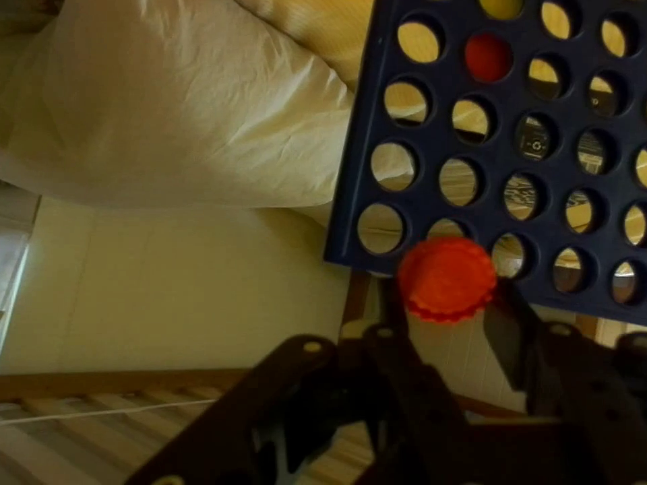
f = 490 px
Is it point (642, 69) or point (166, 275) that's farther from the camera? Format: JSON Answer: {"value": "point (166, 275)"}
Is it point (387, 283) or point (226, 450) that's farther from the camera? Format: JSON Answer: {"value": "point (387, 283)"}
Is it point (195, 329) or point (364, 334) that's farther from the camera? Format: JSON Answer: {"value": "point (195, 329)"}
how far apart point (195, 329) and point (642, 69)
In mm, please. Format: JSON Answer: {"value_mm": 1547}
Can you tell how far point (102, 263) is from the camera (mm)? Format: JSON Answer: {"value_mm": 1414}
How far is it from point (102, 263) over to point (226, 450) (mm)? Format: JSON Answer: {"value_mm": 1452}
